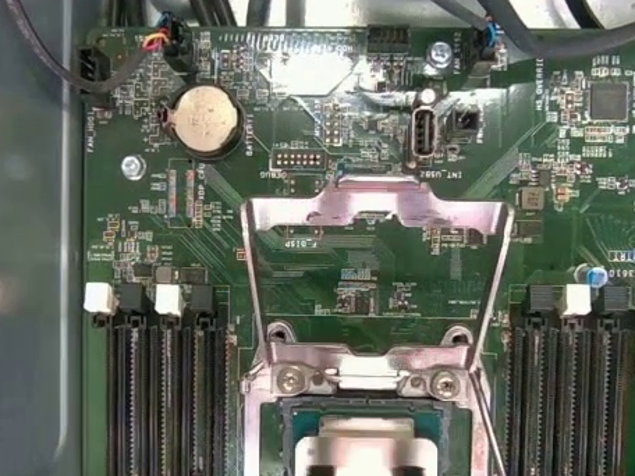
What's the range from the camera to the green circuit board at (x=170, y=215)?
Somewhere near 17.5 centimetres.
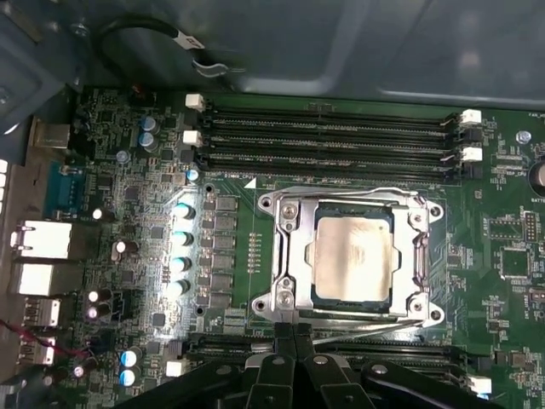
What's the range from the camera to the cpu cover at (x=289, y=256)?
Somewhere near 17.8 centimetres.
